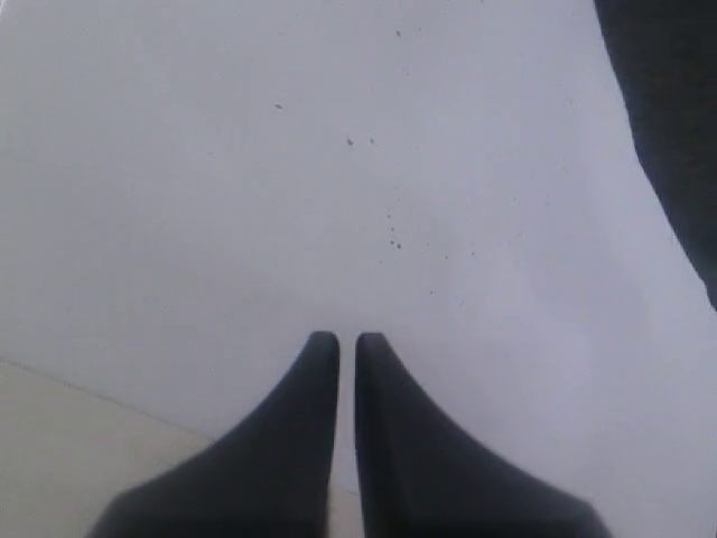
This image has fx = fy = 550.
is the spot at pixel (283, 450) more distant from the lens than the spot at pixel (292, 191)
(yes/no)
no
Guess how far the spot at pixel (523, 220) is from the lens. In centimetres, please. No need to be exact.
Looking through the camera, the spot at pixel (523, 220) is about 64 cm away.
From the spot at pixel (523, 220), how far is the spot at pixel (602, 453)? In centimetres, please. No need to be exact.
Measured point to point, the spot at pixel (523, 220) and the spot at pixel (602, 453) are 32 cm apart.
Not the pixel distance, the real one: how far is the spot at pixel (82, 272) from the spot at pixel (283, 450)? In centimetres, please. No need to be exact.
The Euclidean distance from the spot at pixel (82, 272) to the spot at pixel (283, 450) measures 65 cm.
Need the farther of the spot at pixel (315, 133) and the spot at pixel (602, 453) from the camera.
Given the spot at pixel (315, 133) and the spot at pixel (602, 453), the farther one from the lens is the spot at pixel (602, 453).
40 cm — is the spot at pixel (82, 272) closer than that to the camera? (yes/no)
no
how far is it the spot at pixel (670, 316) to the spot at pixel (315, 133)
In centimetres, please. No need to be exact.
The real-world distance between the spot at pixel (670, 316) and the spot at pixel (315, 133) is approximately 48 cm.
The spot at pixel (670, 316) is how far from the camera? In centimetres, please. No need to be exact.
The spot at pixel (670, 316) sits 67 cm from the camera.
